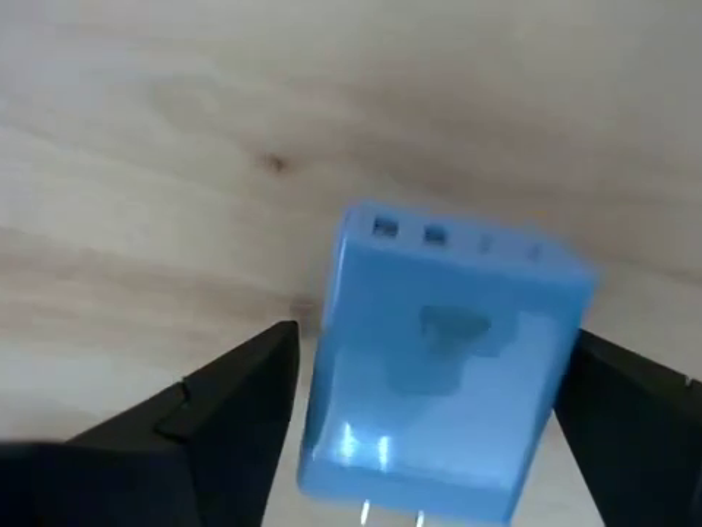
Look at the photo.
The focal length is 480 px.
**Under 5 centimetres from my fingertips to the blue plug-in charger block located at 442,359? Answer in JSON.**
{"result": true}

